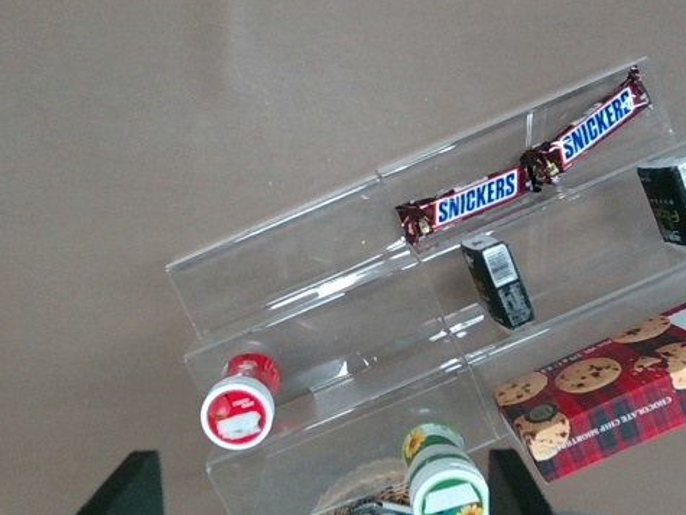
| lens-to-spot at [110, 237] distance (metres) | 0.577 |
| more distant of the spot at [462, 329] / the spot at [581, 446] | spot at [462, 329] |
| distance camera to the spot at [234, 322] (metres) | 0.586 |
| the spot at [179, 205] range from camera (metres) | 0.574 |
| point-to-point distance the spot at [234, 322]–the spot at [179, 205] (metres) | 0.129 |
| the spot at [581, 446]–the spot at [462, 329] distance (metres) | 0.238 |
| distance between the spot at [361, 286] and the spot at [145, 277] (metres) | 0.217 |
